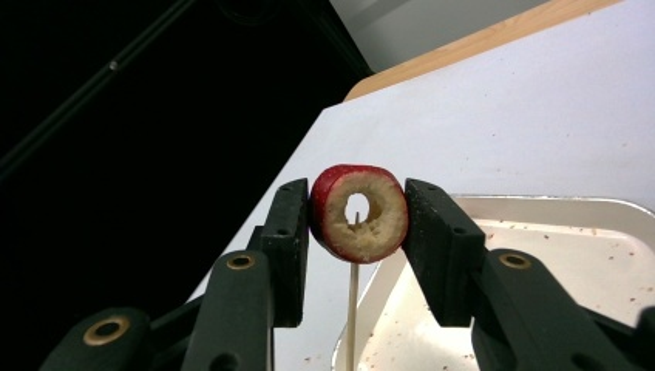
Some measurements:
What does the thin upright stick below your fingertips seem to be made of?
It seems to be made of wood or bamboo.

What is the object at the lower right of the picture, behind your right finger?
It is a shallow tray with a raised rim and small crumbs or specks in it.

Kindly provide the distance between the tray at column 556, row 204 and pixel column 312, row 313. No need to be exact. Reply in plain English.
Approximately 0.20 m.

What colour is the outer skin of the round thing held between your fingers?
Dark red

